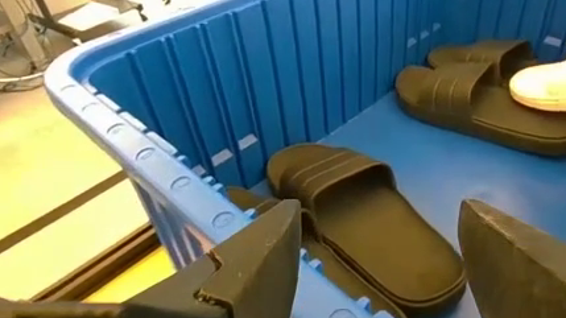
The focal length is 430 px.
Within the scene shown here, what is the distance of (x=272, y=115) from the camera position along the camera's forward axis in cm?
44.9

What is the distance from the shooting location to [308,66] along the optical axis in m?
0.456

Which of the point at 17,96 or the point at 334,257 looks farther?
the point at 17,96

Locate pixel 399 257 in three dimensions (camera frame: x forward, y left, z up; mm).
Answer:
(351, -98, -83)

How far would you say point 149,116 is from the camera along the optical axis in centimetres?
35.5

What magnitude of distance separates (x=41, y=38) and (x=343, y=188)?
3.253m

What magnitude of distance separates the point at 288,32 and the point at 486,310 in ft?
1.209

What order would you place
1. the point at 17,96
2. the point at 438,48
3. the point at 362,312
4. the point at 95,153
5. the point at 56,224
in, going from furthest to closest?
the point at 17,96 → the point at 95,153 → the point at 56,224 → the point at 438,48 → the point at 362,312

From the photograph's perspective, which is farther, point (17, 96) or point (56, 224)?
point (17, 96)

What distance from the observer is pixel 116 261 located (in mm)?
409

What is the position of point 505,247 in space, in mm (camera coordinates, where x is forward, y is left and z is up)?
(76, -42, -17)

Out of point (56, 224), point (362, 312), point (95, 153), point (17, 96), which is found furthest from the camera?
point (17, 96)

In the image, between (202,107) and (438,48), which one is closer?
(202,107)

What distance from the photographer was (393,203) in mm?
395

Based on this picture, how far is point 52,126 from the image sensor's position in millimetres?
2322

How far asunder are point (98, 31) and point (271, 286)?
338.5cm

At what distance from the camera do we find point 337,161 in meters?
0.408

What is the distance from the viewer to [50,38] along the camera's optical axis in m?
3.133

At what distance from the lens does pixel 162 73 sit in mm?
347

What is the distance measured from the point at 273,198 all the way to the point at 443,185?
0.593 feet

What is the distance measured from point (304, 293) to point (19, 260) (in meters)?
1.788

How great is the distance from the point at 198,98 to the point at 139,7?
3.316 m

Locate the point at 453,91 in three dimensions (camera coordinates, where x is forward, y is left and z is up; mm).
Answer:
(480, -200, 79)
